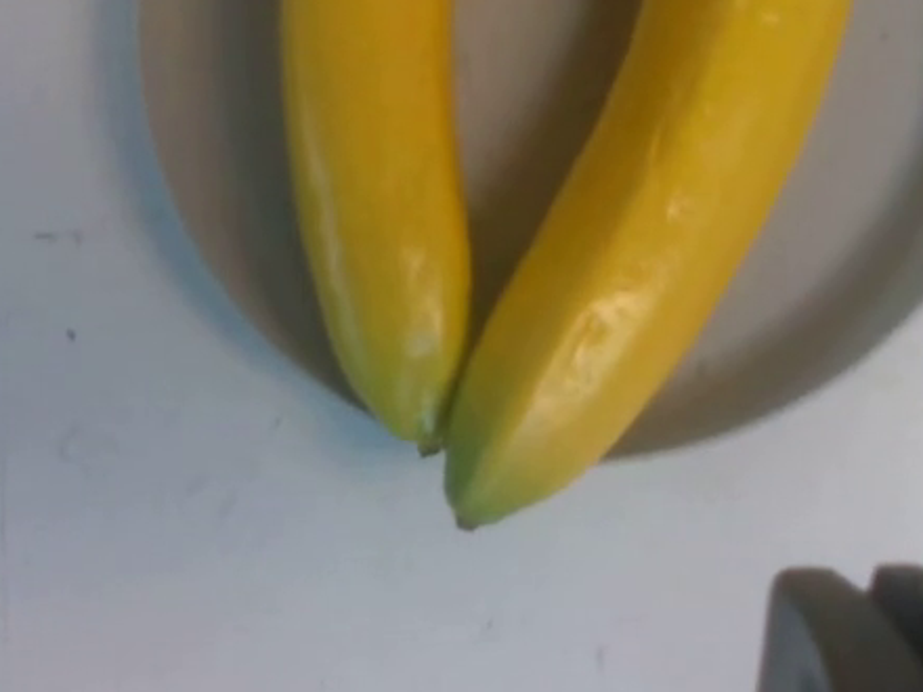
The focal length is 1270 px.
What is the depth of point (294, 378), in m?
0.286
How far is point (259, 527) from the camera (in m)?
0.289
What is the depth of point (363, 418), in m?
0.282
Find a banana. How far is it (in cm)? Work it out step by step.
Pixel: (657, 217)
Edge pixels: (570, 175), (747, 249)
Size in pixels = sqrt((747 - 570)^2 + (249 - 175)^2) = 192 px
Physical size: about 3.5 cm
Depth = focal length * physical size / size in pixels = 1270 * 3.5 / 192 = 23.2 cm
